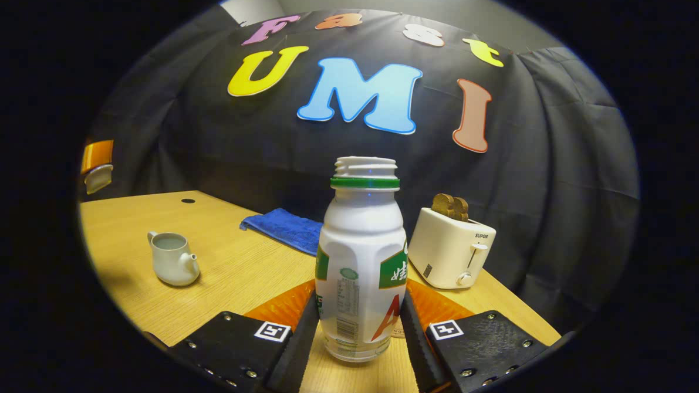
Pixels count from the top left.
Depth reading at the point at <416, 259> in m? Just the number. 0.390
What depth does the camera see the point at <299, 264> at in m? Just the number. 0.339
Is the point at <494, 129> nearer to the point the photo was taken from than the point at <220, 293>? No
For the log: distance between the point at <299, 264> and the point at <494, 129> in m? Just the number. 0.744
